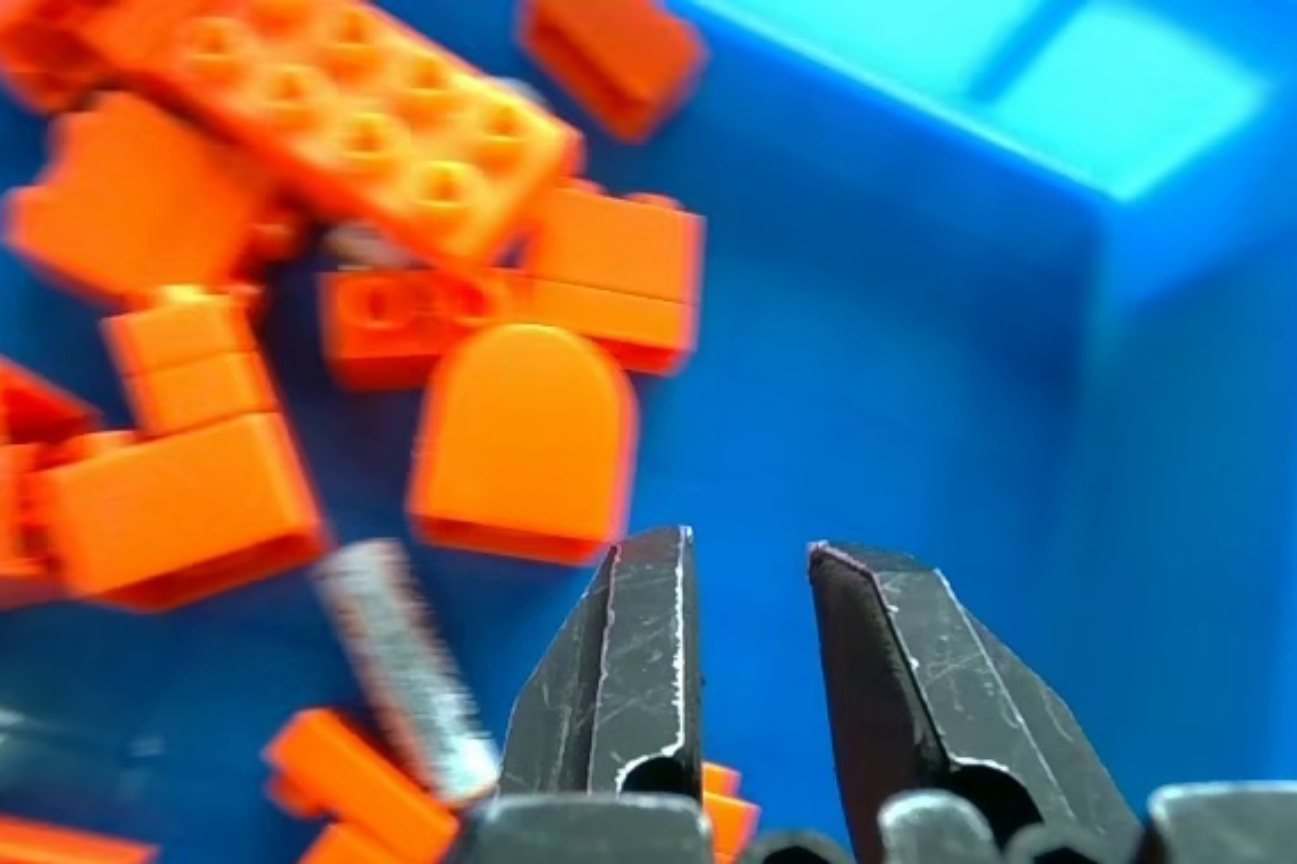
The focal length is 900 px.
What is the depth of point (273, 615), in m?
0.154
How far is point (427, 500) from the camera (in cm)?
13.5
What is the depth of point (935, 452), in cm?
20.2
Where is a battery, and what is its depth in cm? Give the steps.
Location: (402, 663)
Edge pixels: (366, 693), (450, 654)
Apparent size = sqrt((450 - 366)**2 + (693 - 654)**2) = 93 px
Physical size ~ 1.6 cm
Distance = focal length * physical size / apparent size = 900 * 1.6 / 93 = 15.5 cm
